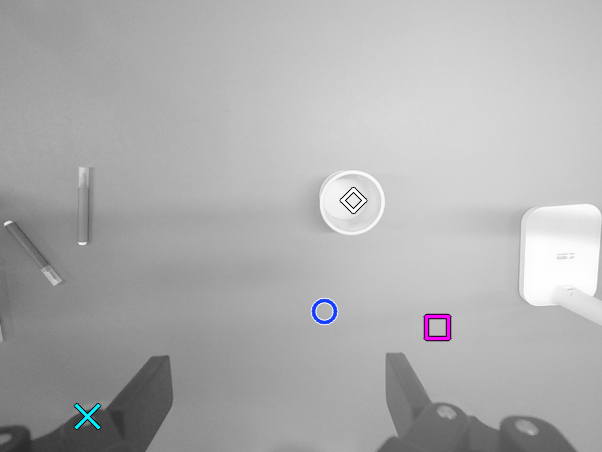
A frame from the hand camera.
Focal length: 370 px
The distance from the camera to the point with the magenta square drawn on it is 25 inches.
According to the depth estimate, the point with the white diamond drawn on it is 23 inches from the camera.
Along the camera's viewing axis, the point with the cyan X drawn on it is 4 inches out.
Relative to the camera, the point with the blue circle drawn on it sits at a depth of 25 inches.
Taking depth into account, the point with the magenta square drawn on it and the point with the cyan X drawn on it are 24 inches apart.
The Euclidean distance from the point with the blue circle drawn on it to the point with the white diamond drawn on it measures 8 inches.
